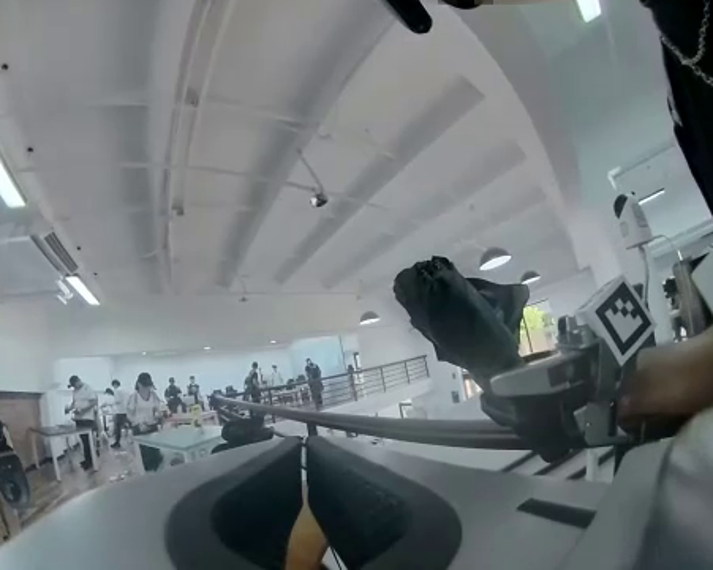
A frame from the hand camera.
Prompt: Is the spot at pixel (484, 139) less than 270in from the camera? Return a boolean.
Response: true

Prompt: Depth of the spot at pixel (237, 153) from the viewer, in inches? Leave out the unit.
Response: 85.6

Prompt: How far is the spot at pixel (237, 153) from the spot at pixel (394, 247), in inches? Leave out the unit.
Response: 141.7

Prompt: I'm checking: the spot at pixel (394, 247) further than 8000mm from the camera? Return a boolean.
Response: false

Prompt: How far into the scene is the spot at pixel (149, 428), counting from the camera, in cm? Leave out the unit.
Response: 197.0

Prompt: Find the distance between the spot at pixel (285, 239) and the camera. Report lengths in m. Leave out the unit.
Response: 4.171

